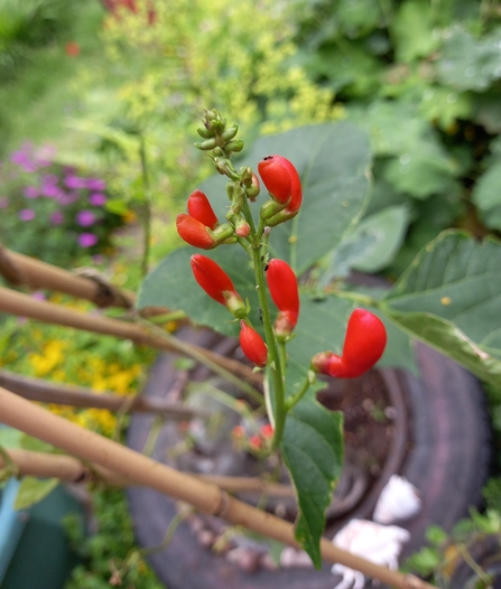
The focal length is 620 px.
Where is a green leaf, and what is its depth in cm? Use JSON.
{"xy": [313, 466], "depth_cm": 17.9}
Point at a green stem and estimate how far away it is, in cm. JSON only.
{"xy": [203, 360], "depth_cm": 27.2}
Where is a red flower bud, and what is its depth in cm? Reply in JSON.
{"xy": [284, 296], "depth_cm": 17.5}
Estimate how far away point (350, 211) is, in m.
0.23
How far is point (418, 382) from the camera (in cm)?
34.7
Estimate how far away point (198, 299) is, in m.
0.20
